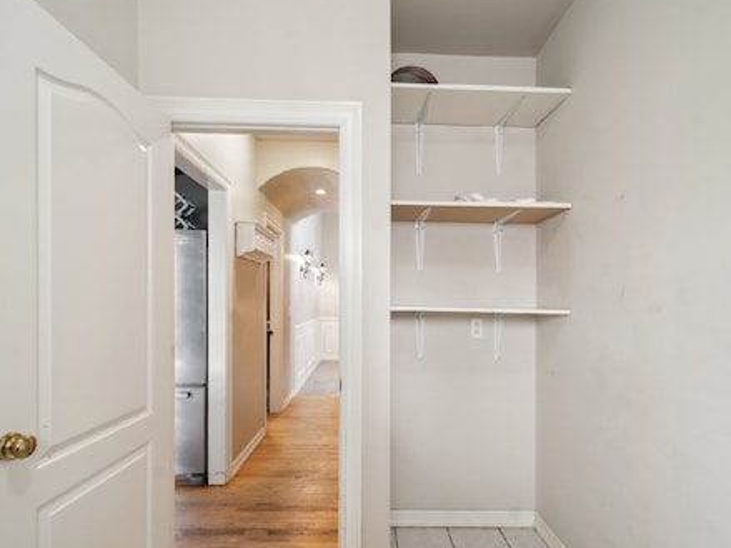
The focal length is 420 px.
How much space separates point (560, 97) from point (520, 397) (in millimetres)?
1609

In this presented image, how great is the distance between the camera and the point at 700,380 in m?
1.22

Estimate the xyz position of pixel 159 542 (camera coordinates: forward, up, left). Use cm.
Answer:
(161, -107, 82)

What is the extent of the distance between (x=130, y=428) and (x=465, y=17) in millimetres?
2384

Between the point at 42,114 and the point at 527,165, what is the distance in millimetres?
2237

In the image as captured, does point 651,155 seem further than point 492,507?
No

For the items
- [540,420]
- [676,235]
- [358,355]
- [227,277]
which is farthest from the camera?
[227,277]

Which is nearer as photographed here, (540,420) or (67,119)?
(67,119)

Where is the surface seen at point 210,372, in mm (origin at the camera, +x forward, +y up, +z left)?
(2918, -699, 1080)

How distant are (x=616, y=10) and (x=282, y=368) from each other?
14.5ft

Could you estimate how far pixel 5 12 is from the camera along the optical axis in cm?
106

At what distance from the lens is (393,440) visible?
2.37 meters

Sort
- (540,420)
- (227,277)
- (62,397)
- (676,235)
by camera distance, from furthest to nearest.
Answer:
1. (227,277)
2. (540,420)
3. (676,235)
4. (62,397)

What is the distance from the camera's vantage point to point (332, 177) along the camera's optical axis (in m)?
4.20

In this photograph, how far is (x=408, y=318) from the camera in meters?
2.41

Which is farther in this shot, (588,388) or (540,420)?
(540,420)

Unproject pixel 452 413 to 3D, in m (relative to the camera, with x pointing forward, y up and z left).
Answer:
(2.38, -0.82, -0.51)

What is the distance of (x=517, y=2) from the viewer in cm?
210

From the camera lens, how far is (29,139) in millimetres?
1099

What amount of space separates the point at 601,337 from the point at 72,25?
225 cm

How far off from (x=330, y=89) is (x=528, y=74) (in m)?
1.36

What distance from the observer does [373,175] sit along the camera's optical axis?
1.83m

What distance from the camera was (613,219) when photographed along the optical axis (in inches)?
67.4
